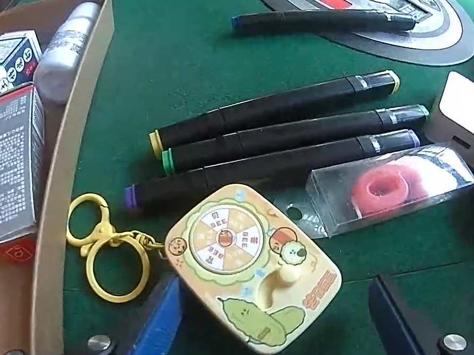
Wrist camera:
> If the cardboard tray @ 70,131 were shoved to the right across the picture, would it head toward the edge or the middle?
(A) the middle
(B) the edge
A
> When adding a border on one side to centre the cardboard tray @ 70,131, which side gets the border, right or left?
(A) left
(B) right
A
